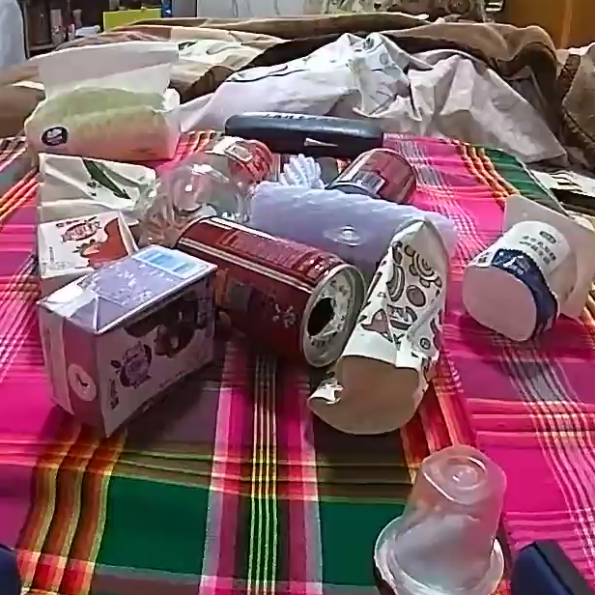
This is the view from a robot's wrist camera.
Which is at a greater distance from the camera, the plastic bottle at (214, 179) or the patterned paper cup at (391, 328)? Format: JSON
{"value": "plastic bottle"}
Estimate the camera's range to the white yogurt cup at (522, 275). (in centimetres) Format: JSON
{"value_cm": 26.5}
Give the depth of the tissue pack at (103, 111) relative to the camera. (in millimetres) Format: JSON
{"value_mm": 477}
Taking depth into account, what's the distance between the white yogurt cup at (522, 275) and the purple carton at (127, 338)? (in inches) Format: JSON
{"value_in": 7.3}
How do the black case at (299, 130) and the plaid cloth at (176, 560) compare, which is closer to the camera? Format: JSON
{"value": "plaid cloth"}
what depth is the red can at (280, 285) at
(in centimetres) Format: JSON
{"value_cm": 24.5}
